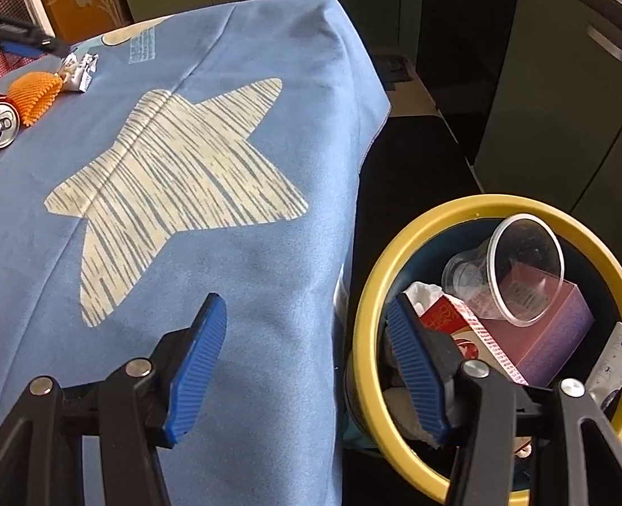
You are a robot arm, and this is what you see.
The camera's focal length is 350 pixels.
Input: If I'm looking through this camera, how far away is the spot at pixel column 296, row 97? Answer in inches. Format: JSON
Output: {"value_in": 9.9}
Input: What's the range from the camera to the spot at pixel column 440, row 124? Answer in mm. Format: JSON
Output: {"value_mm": 1209}
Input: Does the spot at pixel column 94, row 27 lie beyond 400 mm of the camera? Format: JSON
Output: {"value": true}
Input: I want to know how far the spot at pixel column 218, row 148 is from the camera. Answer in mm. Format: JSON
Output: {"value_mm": 228}
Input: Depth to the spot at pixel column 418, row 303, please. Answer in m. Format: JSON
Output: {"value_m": 0.245}
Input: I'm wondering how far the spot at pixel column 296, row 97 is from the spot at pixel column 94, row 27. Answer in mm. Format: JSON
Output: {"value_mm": 1307}
